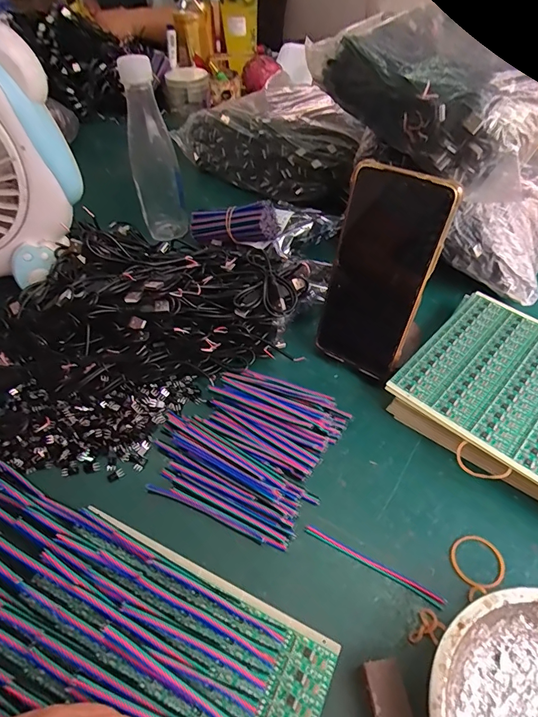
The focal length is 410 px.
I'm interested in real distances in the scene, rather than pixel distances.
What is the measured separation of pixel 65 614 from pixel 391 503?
22.9cm

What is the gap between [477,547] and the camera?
0.282 metres

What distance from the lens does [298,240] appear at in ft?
1.513

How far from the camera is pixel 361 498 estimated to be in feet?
1.010

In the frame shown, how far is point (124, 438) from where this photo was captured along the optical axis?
0.340m

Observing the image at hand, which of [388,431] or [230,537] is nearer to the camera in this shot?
[230,537]

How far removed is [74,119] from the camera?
2.396 ft

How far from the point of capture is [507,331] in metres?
0.379

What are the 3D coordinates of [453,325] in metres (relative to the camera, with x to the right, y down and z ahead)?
(0.172, -0.031, 0.384)

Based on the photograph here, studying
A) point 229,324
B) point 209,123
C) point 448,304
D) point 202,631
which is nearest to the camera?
point 202,631

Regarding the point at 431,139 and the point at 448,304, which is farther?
the point at 448,304

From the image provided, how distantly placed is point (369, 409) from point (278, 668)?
0.648ft

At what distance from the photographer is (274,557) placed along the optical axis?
281 mm

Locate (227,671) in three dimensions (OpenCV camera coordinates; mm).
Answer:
(-24, 181, 238)

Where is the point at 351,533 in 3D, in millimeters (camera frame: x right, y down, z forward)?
(59, 124, 291)

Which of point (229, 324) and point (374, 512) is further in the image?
point (229, 324)

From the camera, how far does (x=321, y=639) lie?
0.249 metres

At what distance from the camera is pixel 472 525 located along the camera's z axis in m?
0.292

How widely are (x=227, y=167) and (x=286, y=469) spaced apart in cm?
47.6

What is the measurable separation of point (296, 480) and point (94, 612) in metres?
0.157

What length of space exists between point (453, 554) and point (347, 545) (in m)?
0.071

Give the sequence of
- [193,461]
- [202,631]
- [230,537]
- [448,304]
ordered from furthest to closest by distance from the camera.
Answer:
1. [448,304]
2. [193,461]
3. [230,537]
4. [202,631]

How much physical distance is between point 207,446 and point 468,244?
0.323 m
